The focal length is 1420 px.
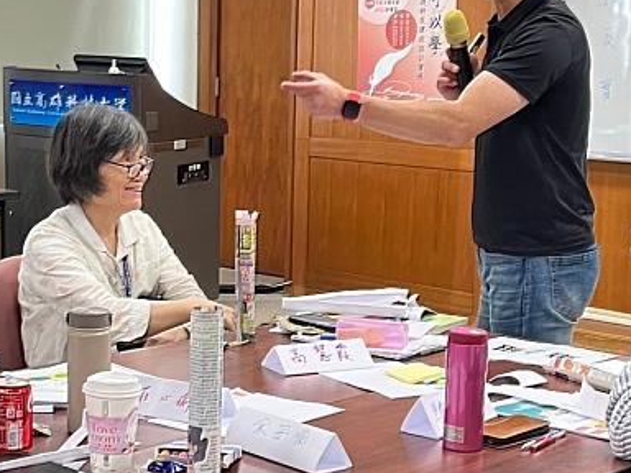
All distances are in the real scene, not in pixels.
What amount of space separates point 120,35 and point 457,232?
2834 millimetres

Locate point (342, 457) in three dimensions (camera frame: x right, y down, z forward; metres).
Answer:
(0.04, 0.35, 2.22)

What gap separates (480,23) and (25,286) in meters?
4.23

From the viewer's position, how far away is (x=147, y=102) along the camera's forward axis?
6.18m

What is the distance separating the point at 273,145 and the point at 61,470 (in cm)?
616

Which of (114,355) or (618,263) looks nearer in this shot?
(114,355)

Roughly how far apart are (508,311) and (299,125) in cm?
461

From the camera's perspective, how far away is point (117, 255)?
3414 mm

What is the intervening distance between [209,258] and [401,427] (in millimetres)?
4250

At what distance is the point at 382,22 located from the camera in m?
7.43

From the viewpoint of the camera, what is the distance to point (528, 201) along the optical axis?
3.37 m

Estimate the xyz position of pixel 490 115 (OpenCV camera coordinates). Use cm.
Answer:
(40, -27, 329)

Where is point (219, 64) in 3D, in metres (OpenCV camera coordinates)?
(-0.57, -1.01, 8.42)

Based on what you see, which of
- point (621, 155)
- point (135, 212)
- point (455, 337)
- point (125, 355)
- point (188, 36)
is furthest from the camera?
point (188, 36)

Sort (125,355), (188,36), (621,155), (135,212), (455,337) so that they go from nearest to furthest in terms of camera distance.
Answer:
(455,337) → (125,355) → (135,212) → (621,155) → (188,36)

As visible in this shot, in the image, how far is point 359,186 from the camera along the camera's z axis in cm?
762

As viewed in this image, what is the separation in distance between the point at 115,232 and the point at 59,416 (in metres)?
1.05

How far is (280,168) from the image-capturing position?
815 cm

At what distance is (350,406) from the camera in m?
2.62

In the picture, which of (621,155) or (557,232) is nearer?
(557,232)

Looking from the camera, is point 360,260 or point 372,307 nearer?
point 372,307

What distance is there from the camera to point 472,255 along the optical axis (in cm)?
706

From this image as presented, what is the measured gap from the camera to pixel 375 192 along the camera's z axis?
753 cm
